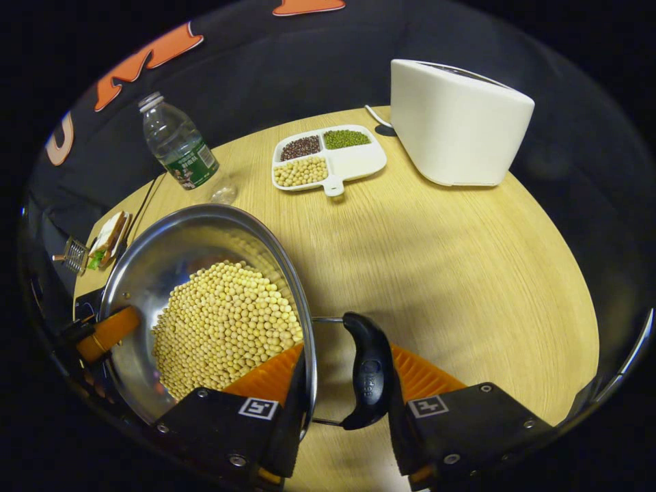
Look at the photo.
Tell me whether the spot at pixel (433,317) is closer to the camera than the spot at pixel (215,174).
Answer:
yep
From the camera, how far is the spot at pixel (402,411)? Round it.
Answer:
6 cm
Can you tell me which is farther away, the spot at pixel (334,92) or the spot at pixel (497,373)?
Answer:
the spot at pixel (334,92)
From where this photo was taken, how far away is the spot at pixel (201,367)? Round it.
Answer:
15 cm
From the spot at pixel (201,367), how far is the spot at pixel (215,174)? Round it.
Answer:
26 cm
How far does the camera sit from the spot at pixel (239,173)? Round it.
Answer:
34 cm
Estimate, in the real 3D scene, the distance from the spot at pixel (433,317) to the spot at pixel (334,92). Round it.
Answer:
52 cm
